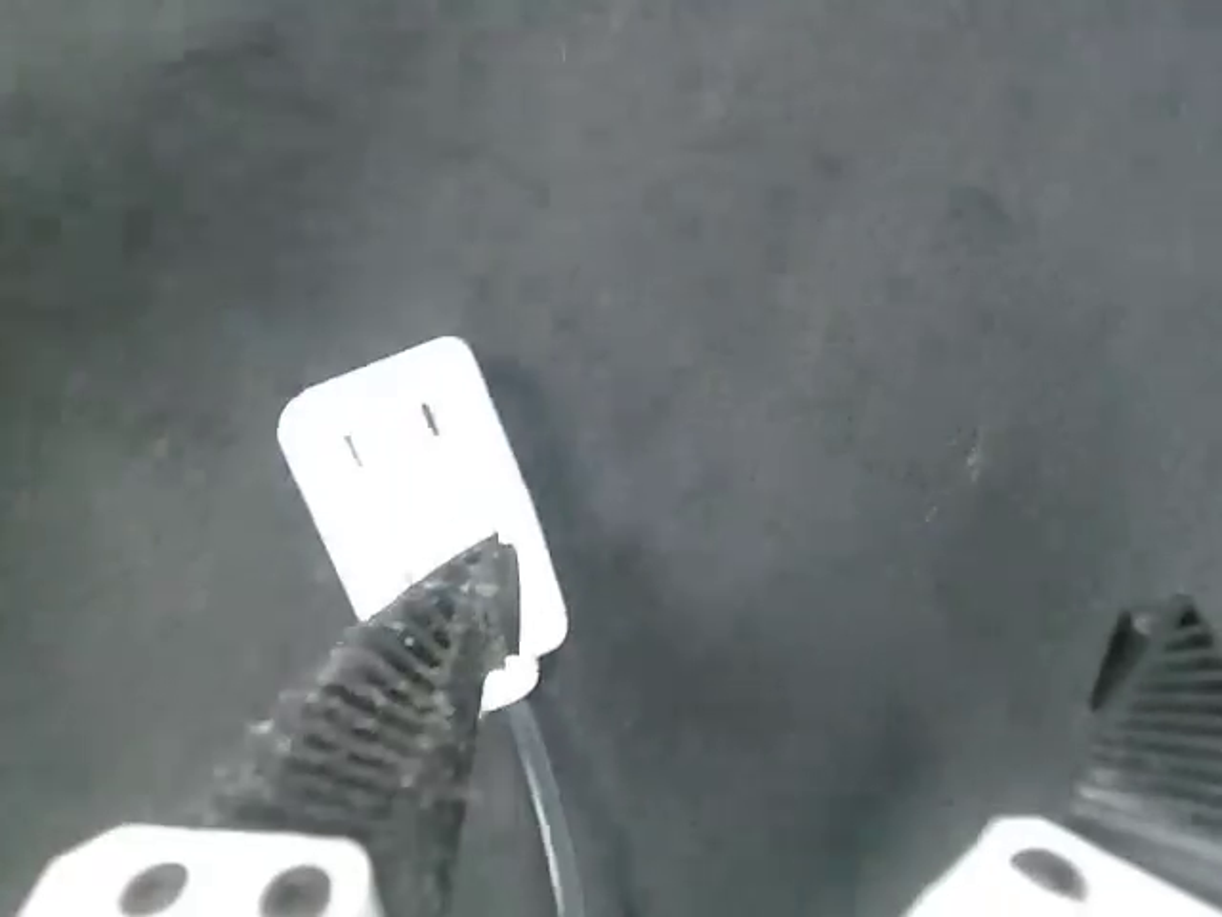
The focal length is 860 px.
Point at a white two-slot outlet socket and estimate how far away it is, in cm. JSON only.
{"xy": [411, 469], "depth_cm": 14.8}
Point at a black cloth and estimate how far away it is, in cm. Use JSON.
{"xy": [858, 285], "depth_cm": 15.9}
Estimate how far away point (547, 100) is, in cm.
14.7
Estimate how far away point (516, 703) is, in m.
0.156
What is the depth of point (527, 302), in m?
0.149
